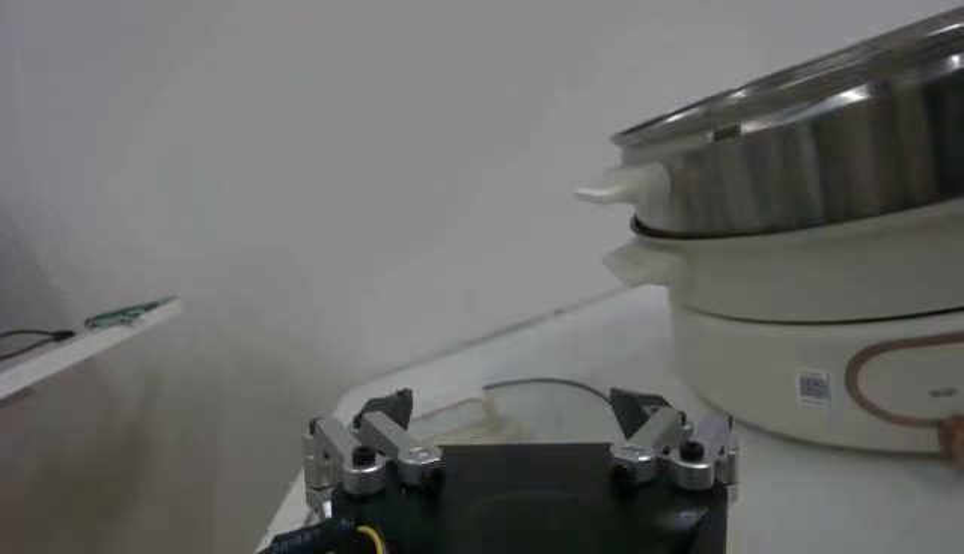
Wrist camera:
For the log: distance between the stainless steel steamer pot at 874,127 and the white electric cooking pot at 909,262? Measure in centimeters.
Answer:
I get 6.7 cm.
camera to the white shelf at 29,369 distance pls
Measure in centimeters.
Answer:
The white shelf at 29,369 sits about 41.1 cm away.
